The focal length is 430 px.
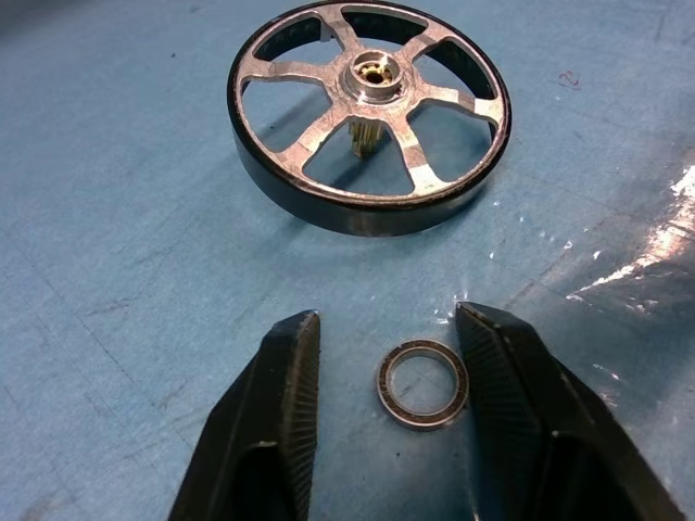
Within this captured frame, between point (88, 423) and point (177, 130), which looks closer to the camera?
point (88, 423)

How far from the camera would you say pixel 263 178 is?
0.119m

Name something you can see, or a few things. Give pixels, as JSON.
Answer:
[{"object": "small ring", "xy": [422, 384]}]

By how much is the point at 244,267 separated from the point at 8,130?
0.532ft

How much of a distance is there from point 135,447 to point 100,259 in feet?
0.219

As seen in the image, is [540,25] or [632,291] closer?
[632,291]

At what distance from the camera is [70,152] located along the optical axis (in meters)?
0.179

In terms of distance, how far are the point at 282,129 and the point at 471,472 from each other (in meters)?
0.132

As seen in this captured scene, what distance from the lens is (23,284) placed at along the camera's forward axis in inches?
5.50

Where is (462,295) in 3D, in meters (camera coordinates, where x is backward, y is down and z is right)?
(-0.114, 0.008, 0.030)

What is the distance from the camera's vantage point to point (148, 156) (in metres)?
0.167

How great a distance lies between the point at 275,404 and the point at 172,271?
76 mm

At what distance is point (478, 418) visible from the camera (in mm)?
93

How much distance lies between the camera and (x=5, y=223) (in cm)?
15.9

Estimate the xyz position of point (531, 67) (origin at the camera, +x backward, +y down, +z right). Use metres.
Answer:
(-0.167, -0.079, 0.072)

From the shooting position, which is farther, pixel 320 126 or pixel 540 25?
pixel 540 25

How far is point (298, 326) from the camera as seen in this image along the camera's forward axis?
3.94 inches

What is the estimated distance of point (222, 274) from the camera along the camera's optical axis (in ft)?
0.423
